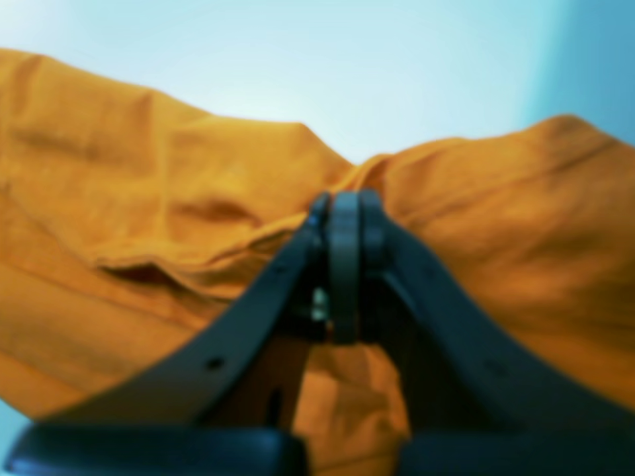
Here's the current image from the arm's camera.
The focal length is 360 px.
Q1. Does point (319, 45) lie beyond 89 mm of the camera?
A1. Yes.

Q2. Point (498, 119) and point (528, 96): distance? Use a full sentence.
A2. distance from point (498, 119) to point (528, 96) is roughly 14 mm

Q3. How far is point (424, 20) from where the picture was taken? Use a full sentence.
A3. The distance from the camera to point (424, 20) is 152 mm.

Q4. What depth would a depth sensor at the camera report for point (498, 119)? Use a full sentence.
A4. Along the camera's viewing axis, point (498, 119) is 138 mm out.

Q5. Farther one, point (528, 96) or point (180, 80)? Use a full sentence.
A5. Of point (528, 96) and point (180, 80), the camera is farther from point (180, 80).

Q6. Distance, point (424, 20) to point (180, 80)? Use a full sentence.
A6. The distance of point (424, 20) from point (180, 80) is about 120 mm.

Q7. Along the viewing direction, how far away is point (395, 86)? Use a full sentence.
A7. In this image, the depth of point (395, 86) is roughly 153 mm.

